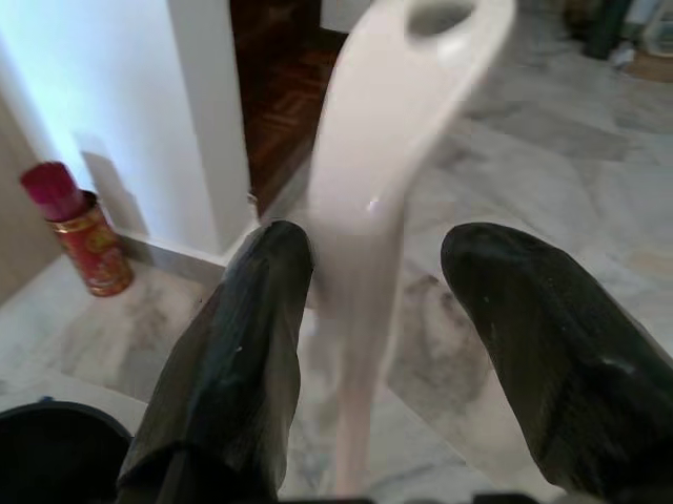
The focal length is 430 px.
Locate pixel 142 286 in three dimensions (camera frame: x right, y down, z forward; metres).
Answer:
(-0.463, 0.085, 1.010)

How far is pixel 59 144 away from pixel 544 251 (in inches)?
40.95

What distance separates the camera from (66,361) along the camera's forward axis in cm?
86.9

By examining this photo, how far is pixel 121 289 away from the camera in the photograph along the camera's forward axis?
99.1cm

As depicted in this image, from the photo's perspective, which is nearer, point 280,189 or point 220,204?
point 220,204

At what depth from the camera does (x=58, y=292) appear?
0.989 metres

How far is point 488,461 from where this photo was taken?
77.8cm

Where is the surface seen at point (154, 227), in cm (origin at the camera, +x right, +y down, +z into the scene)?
(-41.3, -5.3, 95.7)

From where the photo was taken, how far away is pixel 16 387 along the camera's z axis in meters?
0.832

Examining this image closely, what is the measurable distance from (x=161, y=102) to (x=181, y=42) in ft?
0.400

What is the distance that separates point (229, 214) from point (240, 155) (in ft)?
0.424

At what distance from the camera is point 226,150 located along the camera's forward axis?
834 mm

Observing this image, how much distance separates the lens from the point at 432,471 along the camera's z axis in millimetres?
762

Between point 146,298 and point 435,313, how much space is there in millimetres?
674

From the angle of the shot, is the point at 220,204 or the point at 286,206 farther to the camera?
the point at 286,206

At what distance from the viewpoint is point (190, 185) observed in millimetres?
822

